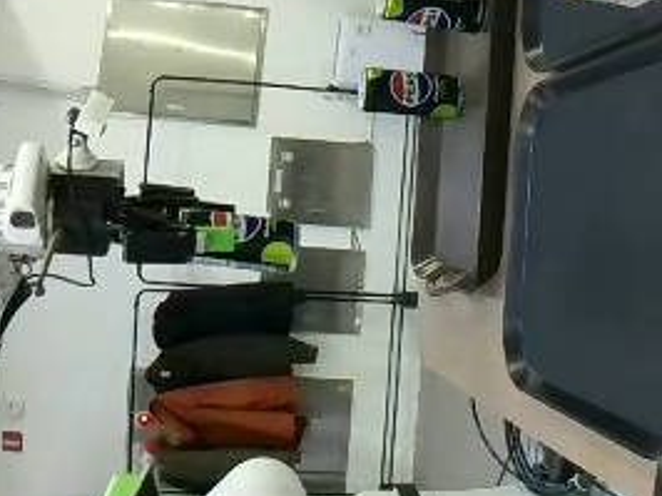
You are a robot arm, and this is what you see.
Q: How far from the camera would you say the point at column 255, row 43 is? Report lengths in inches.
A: 165.7 inches.
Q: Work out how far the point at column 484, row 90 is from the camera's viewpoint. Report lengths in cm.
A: 93.9 centimeters.
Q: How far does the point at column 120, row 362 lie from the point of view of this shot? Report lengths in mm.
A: 4214 millimeters.
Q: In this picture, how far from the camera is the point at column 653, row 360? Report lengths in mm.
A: 549 millimeters.
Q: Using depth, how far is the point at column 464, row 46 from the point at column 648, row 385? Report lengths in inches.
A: 22.5 inches.
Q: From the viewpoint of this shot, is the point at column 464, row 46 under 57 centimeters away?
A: No.
